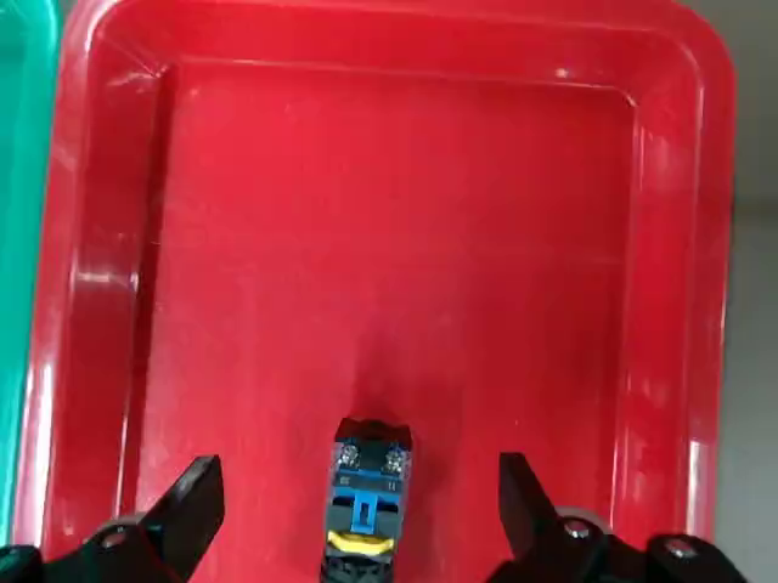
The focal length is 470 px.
Would lining up on the green tray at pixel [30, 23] mean heading right? No.
what depth is the green tray at
Answer in m. 0.186 m.
Relative to the claw's center line in the wrist camera, how far up or down is the green tray? Answer in m. 0.157 m up.
